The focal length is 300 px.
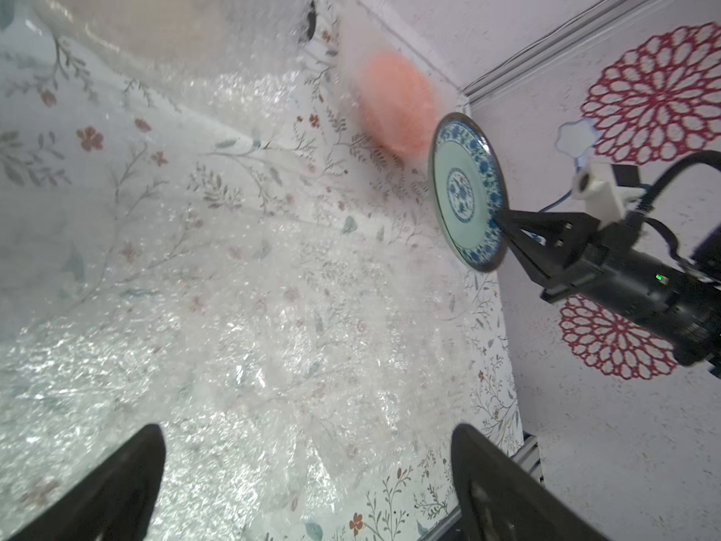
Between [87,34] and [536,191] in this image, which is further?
[536,191]

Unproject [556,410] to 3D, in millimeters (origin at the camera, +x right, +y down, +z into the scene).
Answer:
(393, 267, 685)

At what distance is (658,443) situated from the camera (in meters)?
0.598

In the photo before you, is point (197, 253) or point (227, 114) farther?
point (227, 114)

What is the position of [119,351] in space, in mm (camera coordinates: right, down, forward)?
(-159, 50, 178)

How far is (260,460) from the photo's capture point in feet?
0.783

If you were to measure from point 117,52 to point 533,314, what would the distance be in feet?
2.541

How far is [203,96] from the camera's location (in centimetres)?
24.5

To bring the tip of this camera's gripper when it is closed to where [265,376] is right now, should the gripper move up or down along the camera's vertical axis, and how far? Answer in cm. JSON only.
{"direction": "down", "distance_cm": 3.6}

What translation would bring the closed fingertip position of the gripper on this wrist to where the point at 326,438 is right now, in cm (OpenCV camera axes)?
(-2.0, 10.2, 19.6)

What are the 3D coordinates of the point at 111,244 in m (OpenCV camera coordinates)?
(-0.170, -0.017, 0.183)

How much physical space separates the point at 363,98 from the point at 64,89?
29.8cm

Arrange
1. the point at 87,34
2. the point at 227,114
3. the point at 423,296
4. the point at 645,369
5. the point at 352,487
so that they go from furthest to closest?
the point at 645,369
the point at 423,296
the point at 352,487
the point at 227,114
the point at 87,34

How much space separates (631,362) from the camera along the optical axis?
613mm

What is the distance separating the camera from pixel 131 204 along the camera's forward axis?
195 mm

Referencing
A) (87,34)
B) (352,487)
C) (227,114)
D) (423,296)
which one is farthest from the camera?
(423,296)

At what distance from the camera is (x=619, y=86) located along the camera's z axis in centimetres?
62.1

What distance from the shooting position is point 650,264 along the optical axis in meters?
0.310

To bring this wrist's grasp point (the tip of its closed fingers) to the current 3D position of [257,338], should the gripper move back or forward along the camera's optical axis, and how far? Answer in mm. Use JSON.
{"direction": "forward", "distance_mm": 157}

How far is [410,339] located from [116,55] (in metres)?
0.399

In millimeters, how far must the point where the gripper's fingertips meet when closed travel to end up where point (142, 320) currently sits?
169

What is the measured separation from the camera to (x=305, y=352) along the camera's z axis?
28.6 cm

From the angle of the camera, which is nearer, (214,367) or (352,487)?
(214,367)

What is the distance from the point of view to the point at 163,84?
222 mm

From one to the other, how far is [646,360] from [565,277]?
42.3cm

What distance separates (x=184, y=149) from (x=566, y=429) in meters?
0.810

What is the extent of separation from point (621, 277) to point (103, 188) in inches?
16.58
